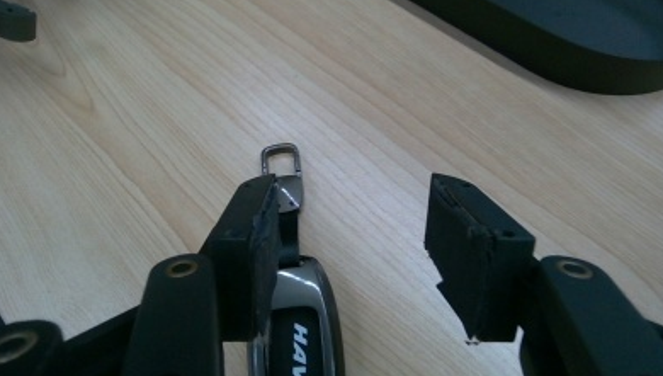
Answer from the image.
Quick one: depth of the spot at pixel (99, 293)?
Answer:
18.4 centimetres.
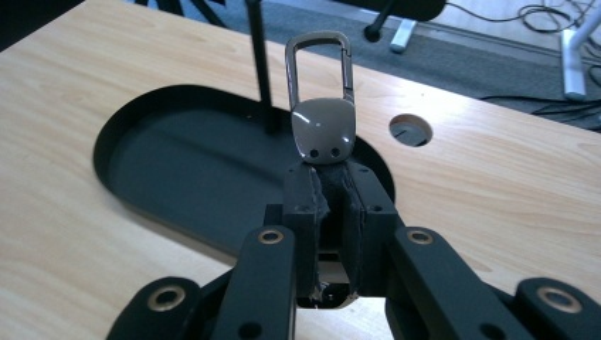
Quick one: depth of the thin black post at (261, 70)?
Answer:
26.5 centimetres.
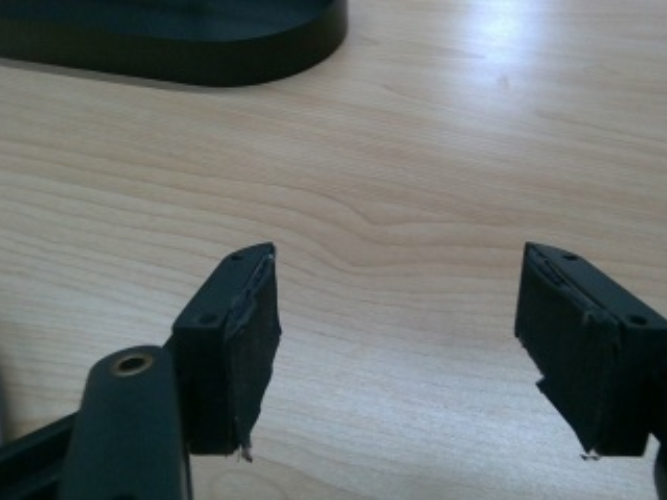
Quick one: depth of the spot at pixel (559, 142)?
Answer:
24.0 centimetres.
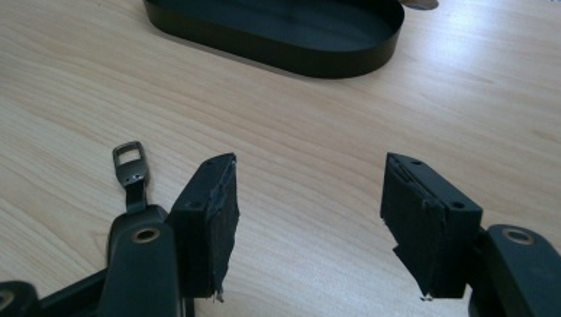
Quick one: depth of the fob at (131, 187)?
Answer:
20.5 centimetres.
